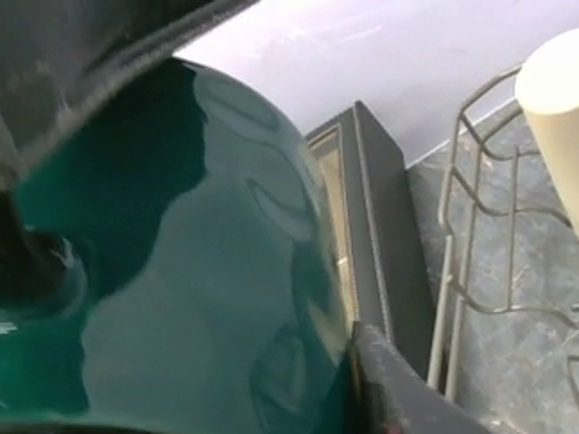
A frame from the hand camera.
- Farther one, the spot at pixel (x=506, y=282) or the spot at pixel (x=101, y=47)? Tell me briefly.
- Looks like the spot at pixel (x=506, y=282).
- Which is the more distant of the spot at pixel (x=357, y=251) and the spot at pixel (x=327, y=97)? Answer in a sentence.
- The spot at pixel (x=327, y=97) lies farther out.
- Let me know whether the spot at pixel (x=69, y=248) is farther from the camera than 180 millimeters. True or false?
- False.
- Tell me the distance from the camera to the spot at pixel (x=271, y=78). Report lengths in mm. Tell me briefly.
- 693 millimeters or so.
